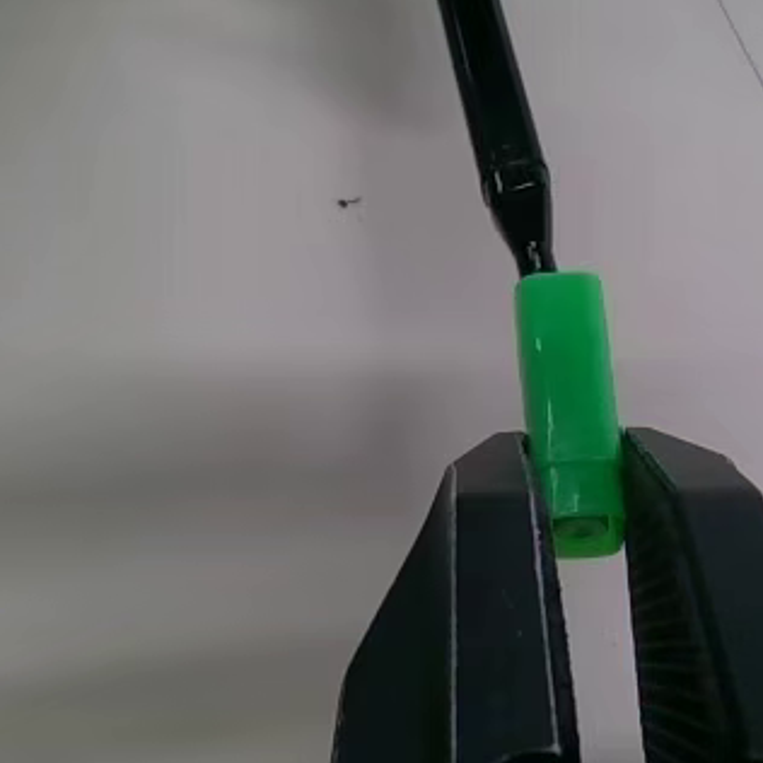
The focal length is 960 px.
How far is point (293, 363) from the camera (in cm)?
19.5
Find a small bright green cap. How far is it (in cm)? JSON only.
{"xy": [563, 370], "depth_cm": 10.3}
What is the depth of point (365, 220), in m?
0.223
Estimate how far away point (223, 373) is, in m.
0.186
